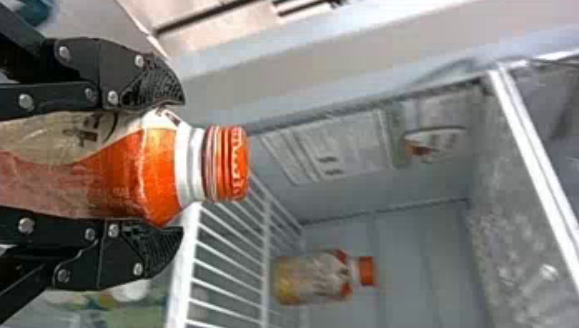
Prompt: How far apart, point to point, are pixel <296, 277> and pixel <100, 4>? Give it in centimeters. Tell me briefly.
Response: distance from pixel <296, 277> to pixel <100, 4> is roughly 105.2 centimeters

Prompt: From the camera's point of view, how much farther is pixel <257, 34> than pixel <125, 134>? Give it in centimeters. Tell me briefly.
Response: Pixel <257, 34> sits deeper in the scene than pixel <125, 134>, by 18.7 centimeters.

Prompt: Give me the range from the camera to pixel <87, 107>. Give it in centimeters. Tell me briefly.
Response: Pixel <87, 107> sits 12.6 centimeters from the camera.

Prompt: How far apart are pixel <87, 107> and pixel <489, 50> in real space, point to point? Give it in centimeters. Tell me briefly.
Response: Taking depth into account, pixel <87, 107> and pixel <489, 50> are 31.6 centimeters apart.

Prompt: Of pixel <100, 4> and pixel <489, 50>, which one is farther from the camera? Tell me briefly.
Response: Measured from the camera, the farther of pixel <489, 50> and pixel <100, 4> is pixel <100, 4>.

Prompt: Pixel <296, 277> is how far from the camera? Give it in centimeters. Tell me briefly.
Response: The distance between the lens and pixel <296, 277> is 45.1 centimeters.

